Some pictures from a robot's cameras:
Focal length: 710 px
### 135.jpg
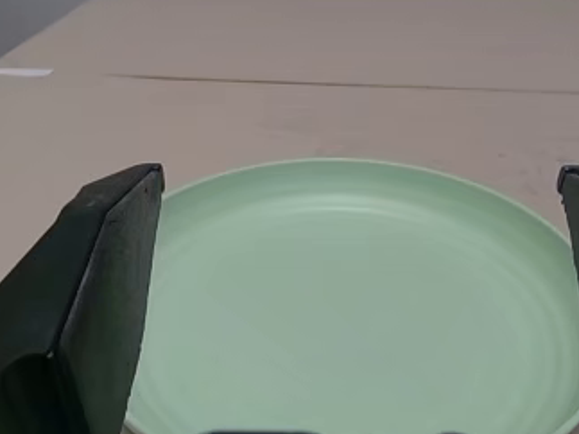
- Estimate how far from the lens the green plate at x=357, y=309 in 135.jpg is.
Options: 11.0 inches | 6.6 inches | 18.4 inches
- 11.0 inches
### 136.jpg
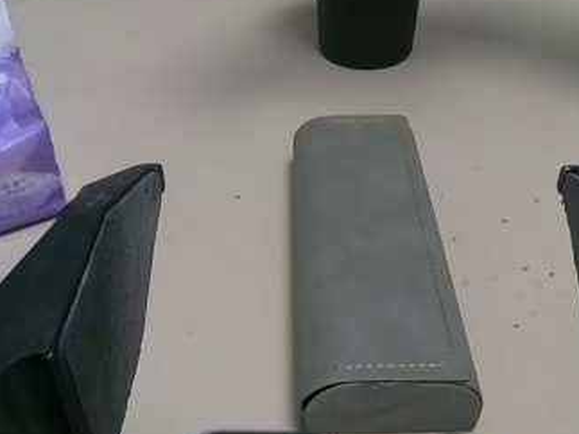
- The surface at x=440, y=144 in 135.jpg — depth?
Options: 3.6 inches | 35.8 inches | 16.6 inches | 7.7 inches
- 16.6 inches
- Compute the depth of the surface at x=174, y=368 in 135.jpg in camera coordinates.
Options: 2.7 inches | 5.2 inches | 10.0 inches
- 10.0 inches
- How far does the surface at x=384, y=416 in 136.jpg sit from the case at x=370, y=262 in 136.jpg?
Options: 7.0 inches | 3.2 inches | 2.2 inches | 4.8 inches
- 2.2 inches
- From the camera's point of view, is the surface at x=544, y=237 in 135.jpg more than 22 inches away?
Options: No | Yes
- No
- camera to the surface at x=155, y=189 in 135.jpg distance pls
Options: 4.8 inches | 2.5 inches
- 4.8 inches
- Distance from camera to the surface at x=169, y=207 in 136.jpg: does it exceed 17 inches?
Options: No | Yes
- No
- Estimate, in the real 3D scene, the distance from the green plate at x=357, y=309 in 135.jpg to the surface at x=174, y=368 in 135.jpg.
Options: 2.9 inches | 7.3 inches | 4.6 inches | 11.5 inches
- 2.9 inches
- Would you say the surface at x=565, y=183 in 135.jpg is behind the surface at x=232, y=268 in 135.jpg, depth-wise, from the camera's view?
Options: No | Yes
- No
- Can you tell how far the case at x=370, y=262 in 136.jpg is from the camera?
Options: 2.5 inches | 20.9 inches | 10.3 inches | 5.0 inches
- 10.3 inches
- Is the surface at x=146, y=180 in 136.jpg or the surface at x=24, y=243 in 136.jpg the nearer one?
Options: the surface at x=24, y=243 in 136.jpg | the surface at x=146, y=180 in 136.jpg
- the surface at x=146, y=180 in 136.jpg
